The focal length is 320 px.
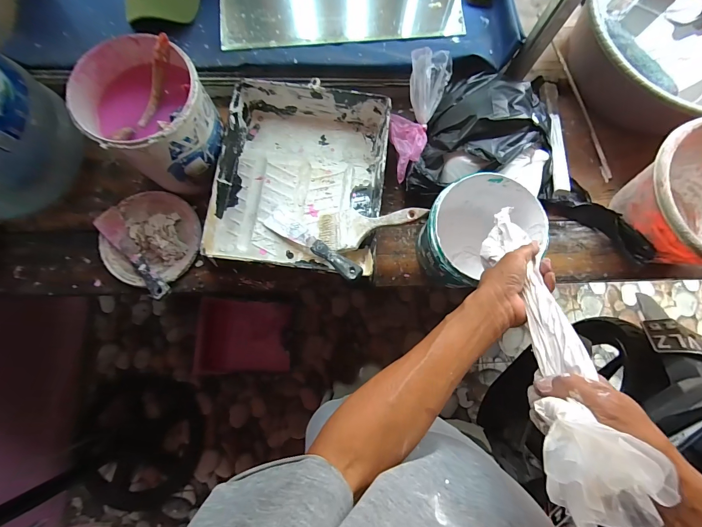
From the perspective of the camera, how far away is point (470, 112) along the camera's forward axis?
55.6 centimetres

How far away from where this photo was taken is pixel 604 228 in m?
0.623

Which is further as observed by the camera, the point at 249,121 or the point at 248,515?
the point at 249,121

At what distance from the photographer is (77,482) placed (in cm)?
114.8

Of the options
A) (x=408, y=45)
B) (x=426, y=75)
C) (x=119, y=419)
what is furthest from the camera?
(x=119, y=419)

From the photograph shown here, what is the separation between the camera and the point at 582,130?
0.661m

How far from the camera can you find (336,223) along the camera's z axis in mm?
569

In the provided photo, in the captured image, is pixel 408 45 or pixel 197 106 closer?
pixel 197 106

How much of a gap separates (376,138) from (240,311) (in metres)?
1.014

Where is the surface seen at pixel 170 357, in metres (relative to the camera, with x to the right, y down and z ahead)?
(-0.761, 0.397, 1.346)

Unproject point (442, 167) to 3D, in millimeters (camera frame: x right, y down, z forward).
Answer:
(163, -170, 570)

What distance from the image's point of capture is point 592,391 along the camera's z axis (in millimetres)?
259

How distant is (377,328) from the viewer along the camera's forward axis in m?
1.393

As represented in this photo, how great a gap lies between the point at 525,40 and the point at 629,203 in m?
0.341

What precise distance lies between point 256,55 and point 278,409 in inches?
50.11

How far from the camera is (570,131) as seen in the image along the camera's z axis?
0.671 metres

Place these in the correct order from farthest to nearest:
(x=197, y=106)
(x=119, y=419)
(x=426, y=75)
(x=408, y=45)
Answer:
(x=119, y=419), (x=408, y=45), (x=426, y=75), (x=197, y=106)

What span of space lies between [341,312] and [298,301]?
0.608ft

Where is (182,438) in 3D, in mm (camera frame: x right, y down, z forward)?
(-660, 686, 1249)

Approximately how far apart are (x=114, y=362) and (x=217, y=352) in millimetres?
406

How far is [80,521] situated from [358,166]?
1.612m

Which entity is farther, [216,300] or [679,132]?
[216,300]

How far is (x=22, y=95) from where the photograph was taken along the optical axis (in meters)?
0.522
